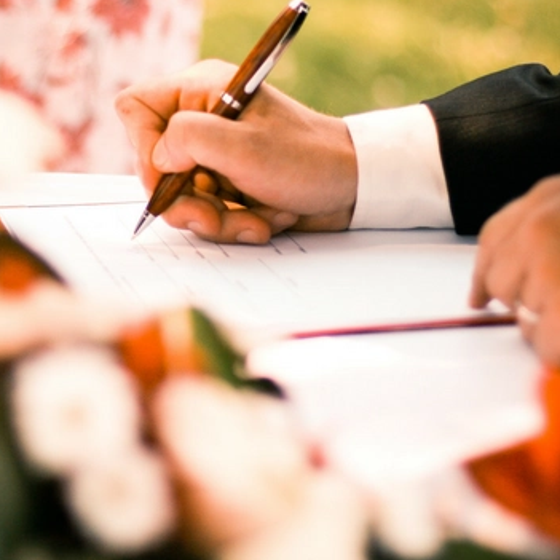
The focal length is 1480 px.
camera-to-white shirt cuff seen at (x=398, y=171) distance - 690 millimeters
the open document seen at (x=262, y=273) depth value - 628 millimeters
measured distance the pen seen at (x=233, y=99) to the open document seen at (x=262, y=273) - 100 millimeters
